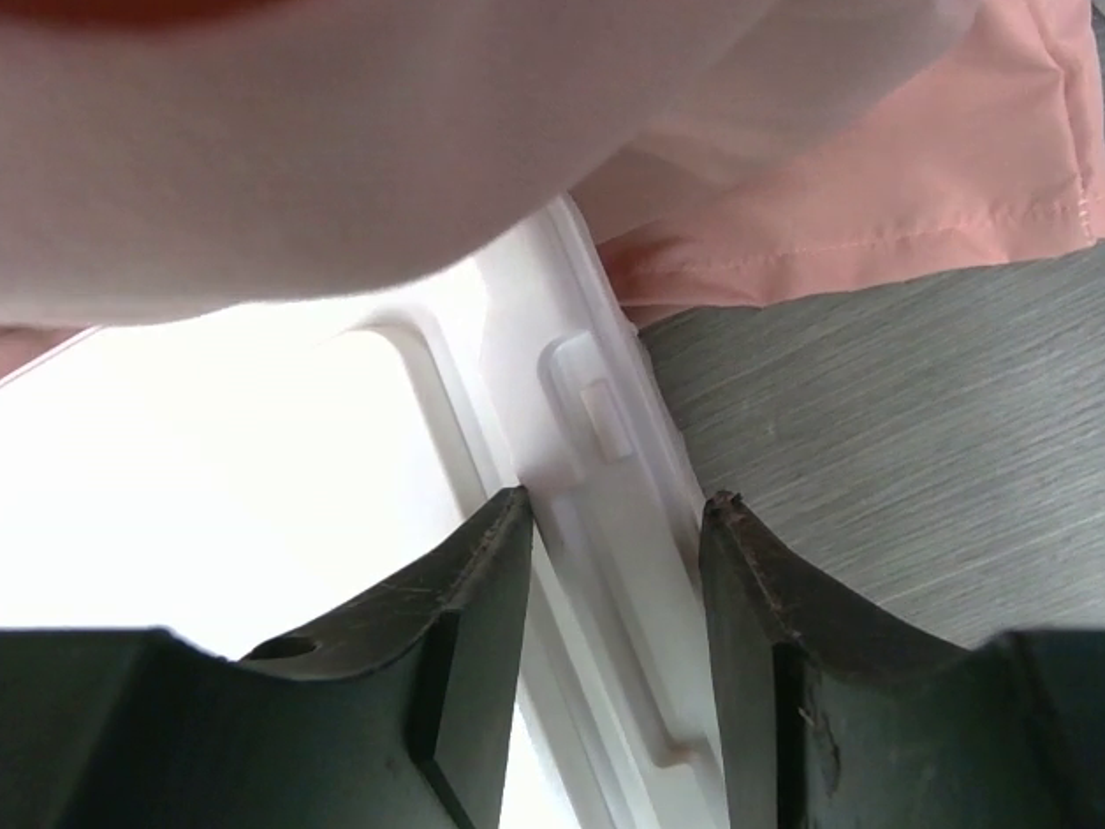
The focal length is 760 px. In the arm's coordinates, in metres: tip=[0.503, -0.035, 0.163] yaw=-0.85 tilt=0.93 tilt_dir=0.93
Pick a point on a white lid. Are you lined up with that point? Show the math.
White lid: pixel (194, 469)
Going straight down, the gripper lands at: (612, 508)
Error right in the image ~ -0.098 m
Error up in the image ~ 0.006 m
Image right, in the arm's axes = (cos(yaw), sin(yaw)) = (cos(-0.85), sin(-0.85)) = (0.660, -0.751)
Image up, in the arm's axes = (-sin(yaw), cos(yaw)) = (0.751, 0.660)
Move = error right * image right + error up * image up = -0.098 * (0.660, -0.751) + 0.006 * (0.751, 0.660) = (-0.060, 0.078) m
New position = tip + move = (0.503, -0.035) + (-0.060, 0.078) = (0.443, 0.043) m
Length of the move = sqrt((-0.060)**2 + 0.078**2) = 0.098 m
Lined up (within 0.02 m)? 0.098 >= 0.02, so no
